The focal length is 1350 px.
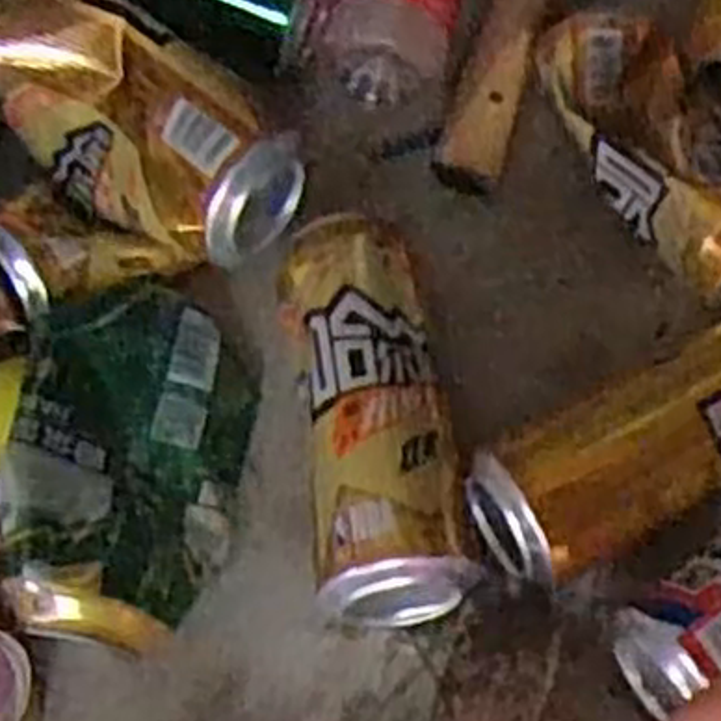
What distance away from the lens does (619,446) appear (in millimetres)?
524

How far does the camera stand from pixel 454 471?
0.525 metres

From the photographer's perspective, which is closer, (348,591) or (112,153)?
(348,591)

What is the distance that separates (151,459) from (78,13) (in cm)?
20.5

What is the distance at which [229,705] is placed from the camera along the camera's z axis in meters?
0.551

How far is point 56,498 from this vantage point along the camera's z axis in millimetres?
531

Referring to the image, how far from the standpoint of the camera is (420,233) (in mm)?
627

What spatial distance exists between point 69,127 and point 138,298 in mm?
101

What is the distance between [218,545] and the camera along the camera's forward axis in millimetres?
563

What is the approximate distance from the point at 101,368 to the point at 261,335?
0.085 metres

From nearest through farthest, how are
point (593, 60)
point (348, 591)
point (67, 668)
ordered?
point (348, 591) < point (67, 668) < point (593, 60)

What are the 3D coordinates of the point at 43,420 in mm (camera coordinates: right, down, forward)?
(-124, 24, 538)

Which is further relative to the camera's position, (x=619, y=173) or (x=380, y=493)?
(x=619, y=173)

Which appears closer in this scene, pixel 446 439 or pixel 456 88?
pixel 446 439

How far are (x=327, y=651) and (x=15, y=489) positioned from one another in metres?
0.139

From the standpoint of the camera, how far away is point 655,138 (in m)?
0.657

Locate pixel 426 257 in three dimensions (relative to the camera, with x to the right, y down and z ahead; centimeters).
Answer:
(3.0, -4.7, 61.7)

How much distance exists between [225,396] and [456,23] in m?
0.216

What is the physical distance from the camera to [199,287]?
2.009 ft

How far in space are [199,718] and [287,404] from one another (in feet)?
0.458

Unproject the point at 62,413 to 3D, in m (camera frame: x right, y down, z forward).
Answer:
(-0.118, 0.021, 0.543)

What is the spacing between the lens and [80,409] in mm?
547

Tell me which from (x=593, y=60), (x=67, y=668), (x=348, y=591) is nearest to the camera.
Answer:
(x=348, y=591)
